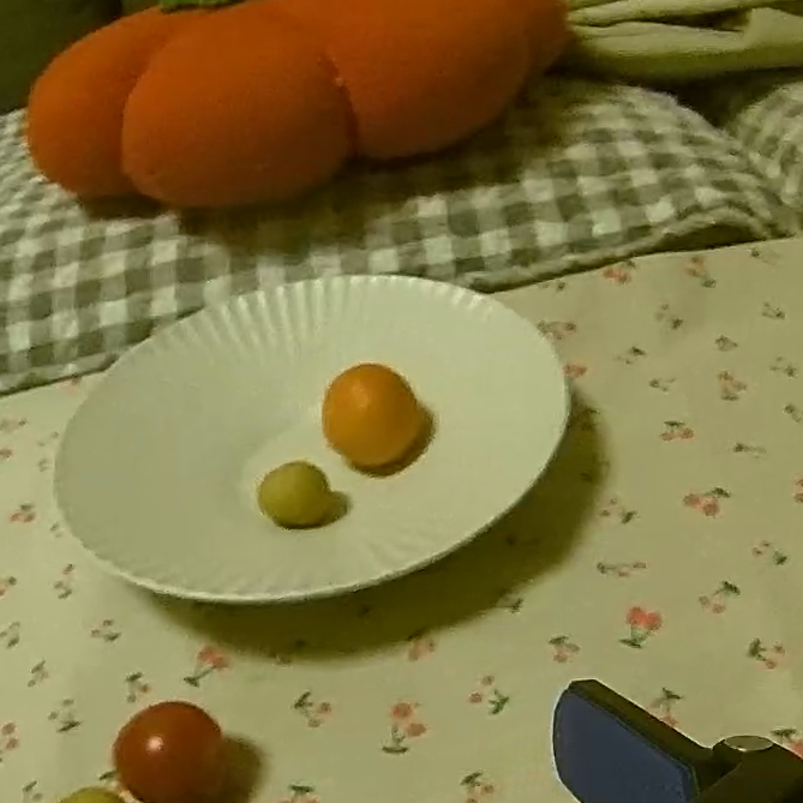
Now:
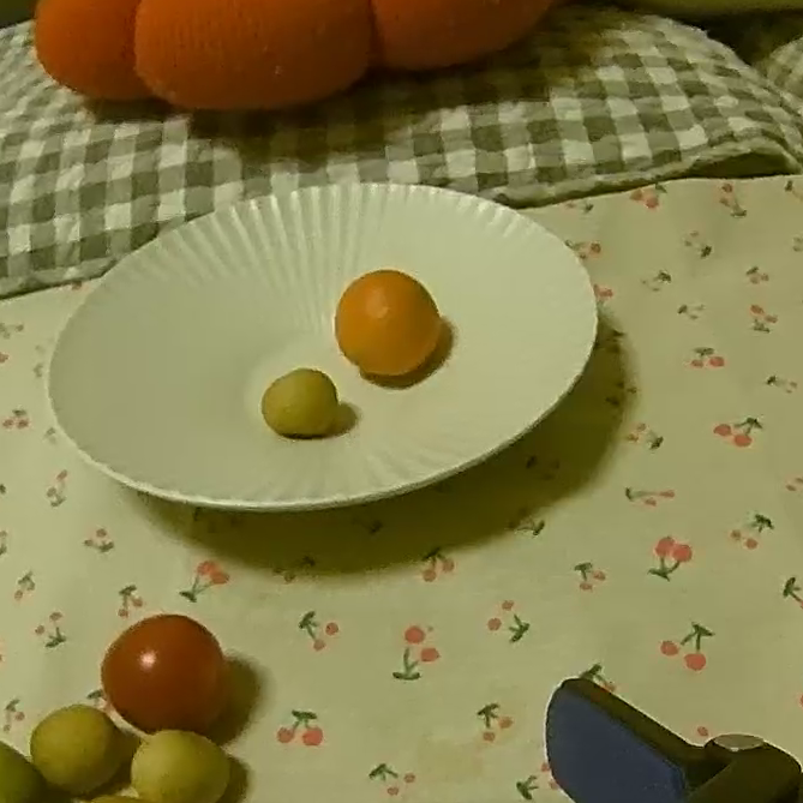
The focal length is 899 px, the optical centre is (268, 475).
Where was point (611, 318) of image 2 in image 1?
[584, 396]
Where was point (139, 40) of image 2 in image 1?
[127, 139]
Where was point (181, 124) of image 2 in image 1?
[171, 220]
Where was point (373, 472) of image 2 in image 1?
[361, 559]
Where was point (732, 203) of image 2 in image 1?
[701, 273]
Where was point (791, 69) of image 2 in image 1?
[759, 128]
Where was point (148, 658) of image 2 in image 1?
[155, 741]
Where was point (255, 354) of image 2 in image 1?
[248, 447]
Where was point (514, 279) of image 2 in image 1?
[490, 364]
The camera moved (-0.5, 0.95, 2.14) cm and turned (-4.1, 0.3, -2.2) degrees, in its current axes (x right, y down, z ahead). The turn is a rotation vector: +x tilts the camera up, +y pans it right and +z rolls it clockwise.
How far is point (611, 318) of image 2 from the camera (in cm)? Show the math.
In image 1: (584, 396)
Lens distortion: too large to triangulate
Depth by eye ≈ 36.8 cm
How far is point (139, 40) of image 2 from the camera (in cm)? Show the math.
In image 1: (127, 139)
Lens distortion: too large to triangulate
Depth by eye ≈ 43.9 cm
